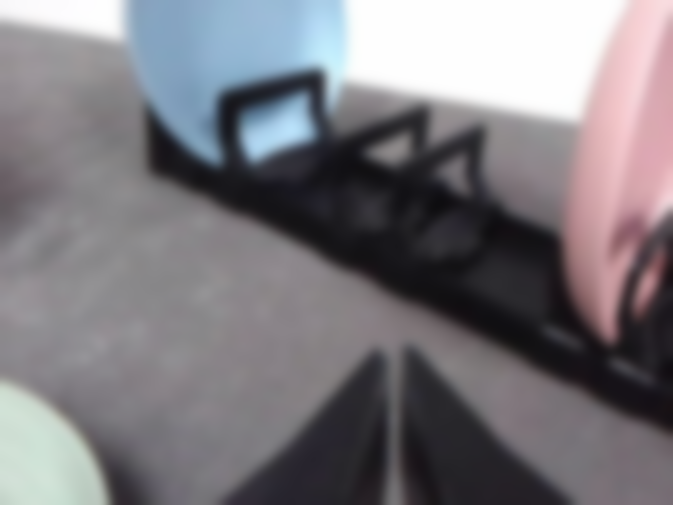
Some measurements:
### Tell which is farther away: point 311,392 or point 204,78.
Point 204,78

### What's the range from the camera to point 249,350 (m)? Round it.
~0.34 m

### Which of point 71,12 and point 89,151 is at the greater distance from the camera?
Point 71,12

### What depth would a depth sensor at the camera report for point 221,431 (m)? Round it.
~0.30 m

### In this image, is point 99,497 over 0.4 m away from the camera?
Nope

